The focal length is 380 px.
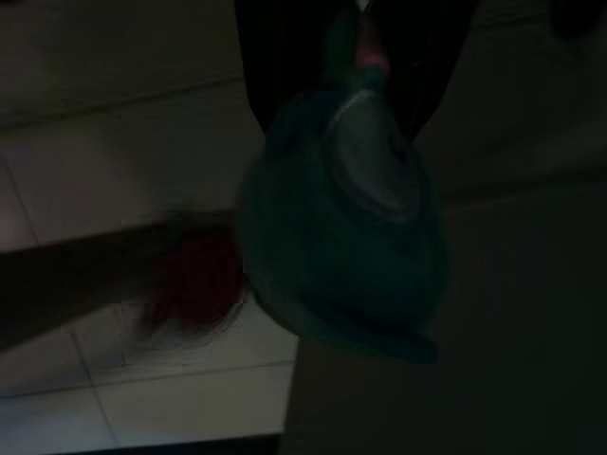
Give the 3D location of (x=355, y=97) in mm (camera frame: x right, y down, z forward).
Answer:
(8, -22, 61)

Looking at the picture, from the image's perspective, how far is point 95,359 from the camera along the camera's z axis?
82.7cm

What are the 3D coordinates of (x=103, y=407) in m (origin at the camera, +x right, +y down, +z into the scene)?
(-0.470, 0.407, 0.874)

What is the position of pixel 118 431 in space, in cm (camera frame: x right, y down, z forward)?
(-44.8, 47.8, 89.7)

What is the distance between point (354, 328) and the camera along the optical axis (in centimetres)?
6.3

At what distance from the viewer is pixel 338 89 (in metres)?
0.062

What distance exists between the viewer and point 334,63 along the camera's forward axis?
0.063 meters

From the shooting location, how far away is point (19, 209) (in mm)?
757

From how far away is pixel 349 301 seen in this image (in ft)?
0.208

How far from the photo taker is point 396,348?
68 millimetres

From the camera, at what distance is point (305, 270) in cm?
6.3

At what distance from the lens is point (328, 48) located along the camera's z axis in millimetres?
63
